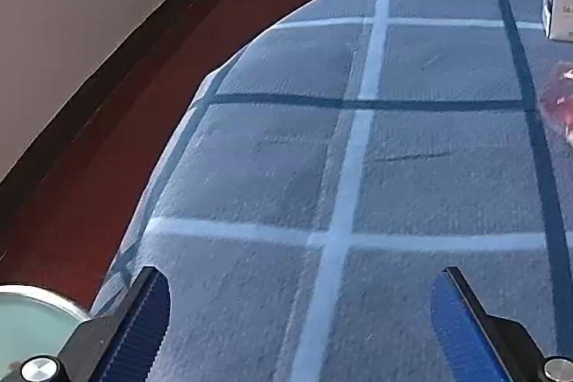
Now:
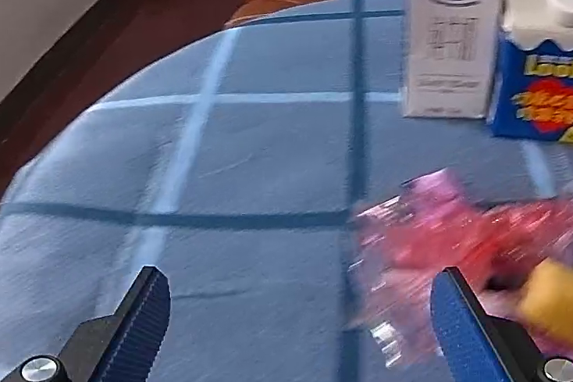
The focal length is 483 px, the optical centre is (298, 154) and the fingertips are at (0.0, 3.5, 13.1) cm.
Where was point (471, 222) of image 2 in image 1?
out of view
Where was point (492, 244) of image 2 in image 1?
out of view
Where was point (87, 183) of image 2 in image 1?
[289, 78]
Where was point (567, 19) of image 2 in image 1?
out of view
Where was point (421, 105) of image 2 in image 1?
[564, 29]
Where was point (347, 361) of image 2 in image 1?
[548, 199]
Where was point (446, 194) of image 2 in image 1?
out of view
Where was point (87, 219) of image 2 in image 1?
[296, 104]
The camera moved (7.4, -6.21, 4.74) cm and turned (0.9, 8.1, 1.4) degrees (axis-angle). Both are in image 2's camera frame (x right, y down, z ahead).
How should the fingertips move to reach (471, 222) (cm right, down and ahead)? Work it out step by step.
Same point in image 1: out of view, so can't triangulate
Depth ~ 17.2 cm
Right of the camera ~ 6.5 cm
Down from the camera ~ 2.6 cm
From the fingertips = (right, down, depth) - fingertips = (6.5, 2.6, 17.2) - (0.0, 3.5, 13.1) = (6.5, -0.9, 4.1) cm
Would the fingertips close on that exact spot? no
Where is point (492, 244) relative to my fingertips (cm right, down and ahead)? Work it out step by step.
Same point in image 1: out of view, so can't triangulate
Depth ~ 16.5 cm
Right of the camera ~ 7.1 cm
Down from the camera ~ 3.3 cm
From the fingertips = (right, down, depth) - fingertips = (7.1, 3.3, 16.5) - (0.0, 3.5, 13.1) = (7.1, -0.2, 3.4) cm
Would the fingertips close on that exact spot? no
